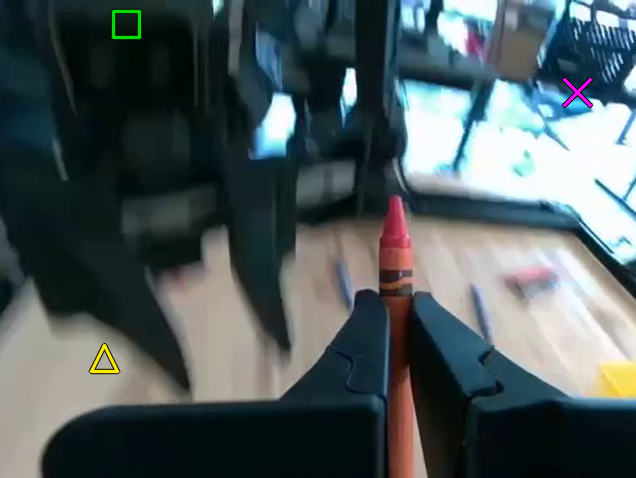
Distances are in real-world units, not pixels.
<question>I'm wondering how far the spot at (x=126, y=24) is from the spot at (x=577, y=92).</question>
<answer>251.6cm</answer>
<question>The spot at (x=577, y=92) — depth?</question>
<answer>210.2cm</answer>
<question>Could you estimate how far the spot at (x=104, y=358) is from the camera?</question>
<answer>37.7cm</answer>
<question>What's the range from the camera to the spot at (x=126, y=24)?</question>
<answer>15.2cm</answer>
